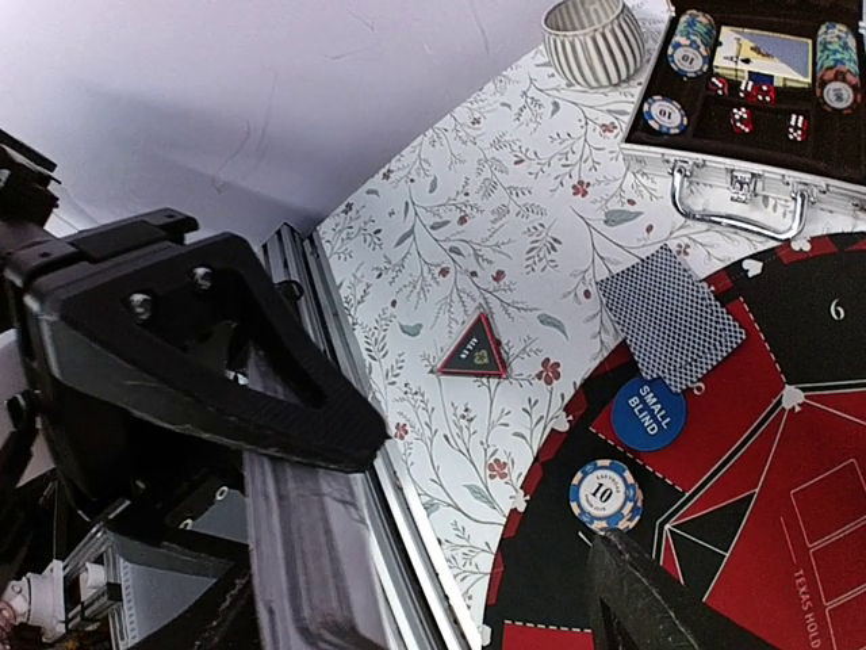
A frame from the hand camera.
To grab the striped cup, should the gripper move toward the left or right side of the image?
Right
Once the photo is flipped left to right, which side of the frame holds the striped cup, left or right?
Left
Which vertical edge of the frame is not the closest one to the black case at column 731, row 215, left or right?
Left
